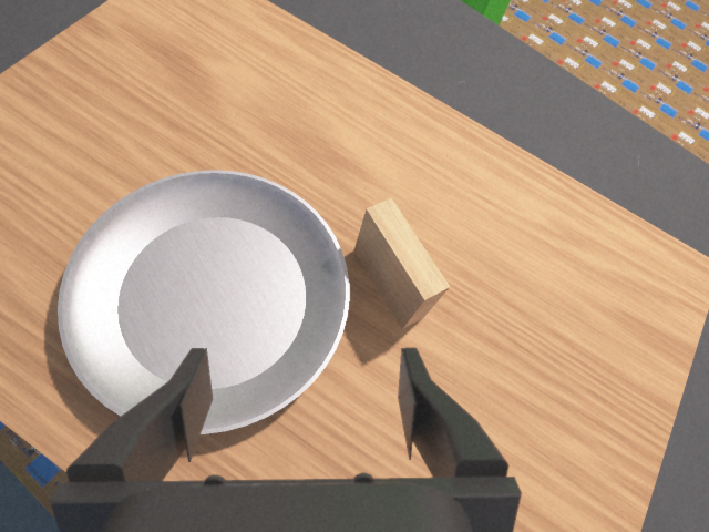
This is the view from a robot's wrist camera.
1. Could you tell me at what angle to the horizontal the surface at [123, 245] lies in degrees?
28
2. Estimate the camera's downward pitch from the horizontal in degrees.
65
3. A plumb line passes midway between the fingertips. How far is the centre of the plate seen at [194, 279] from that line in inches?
5
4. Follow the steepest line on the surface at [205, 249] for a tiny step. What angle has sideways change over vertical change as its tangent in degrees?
90
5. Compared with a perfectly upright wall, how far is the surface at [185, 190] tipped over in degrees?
52
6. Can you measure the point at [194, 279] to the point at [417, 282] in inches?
7
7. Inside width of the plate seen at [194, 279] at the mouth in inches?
8
